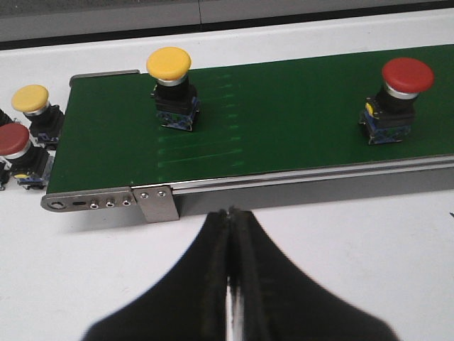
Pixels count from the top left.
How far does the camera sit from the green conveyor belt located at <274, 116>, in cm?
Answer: The green conveyor belt located at <274, 116> has a depth from the camera of 35.4 cm.
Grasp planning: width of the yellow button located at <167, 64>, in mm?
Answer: The physical width of the yellow button located at <167, 64> comes out to 37 mm.
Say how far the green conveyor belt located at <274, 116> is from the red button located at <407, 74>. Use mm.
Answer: Measured in 3D, the distance from the green conveyor belt located at <274, 116> to the red button located at <407, 74> is 123 mm.
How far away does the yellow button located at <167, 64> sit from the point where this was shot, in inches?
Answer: From the viewpoint of this photo, the yellow button located at <167, 64> is 11.6 in away.
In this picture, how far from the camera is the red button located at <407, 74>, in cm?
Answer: In this image, the depth of the red button located at <407, 74> is roughly 28.7 cm.
